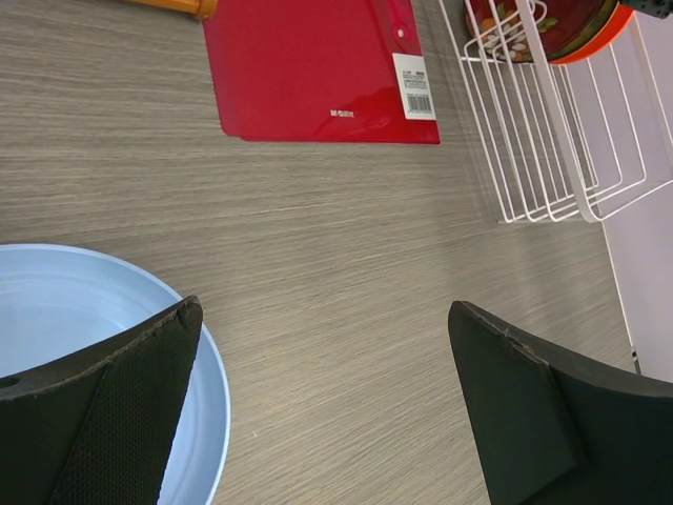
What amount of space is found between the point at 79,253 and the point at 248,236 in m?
0.115

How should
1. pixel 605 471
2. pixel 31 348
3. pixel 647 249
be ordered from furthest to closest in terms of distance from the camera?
pixel 647 249 → pixel 31 348 → pixel 605 471

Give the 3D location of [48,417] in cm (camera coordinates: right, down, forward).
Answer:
(-4.8, 2.7, 6.8)

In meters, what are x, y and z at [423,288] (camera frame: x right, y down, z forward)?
(0.083, 0.033, 0.401)

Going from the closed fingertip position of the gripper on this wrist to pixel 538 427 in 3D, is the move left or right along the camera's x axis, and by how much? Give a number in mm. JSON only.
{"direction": "right", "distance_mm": 46}

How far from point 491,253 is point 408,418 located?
0.215 meters

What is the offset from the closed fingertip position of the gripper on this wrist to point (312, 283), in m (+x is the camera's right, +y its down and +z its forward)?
(-0.016, 0.005, 0.181)

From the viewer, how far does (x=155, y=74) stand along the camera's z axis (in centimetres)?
28.4

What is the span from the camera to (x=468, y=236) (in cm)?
45.4

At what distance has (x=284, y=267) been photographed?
1.044 feet

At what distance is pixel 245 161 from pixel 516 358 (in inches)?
10.29

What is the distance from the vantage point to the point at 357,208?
0.368 meters

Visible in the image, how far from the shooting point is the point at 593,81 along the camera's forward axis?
713mm

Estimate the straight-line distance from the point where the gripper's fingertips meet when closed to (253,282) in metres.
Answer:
0.163

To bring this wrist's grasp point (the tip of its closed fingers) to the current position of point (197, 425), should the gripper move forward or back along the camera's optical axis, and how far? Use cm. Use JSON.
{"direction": "forward", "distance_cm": 10.0}

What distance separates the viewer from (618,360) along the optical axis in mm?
616

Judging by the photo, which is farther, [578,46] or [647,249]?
[647,249]

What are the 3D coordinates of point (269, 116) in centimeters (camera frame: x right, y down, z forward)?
(-5.4, -11.1, 33.0)

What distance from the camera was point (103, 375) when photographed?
8.4 centimetres

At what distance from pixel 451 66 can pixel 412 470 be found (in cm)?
43.6

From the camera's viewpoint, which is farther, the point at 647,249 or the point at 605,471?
the point at 647,249

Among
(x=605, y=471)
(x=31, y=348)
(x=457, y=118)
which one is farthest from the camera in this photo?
(x=457, y=118)

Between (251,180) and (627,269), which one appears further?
(627,269)

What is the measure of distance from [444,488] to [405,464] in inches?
2.22

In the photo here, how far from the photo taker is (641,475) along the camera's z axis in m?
0.062

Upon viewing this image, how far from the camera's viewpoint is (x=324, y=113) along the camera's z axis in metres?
0.362

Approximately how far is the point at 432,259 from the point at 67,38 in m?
0.339
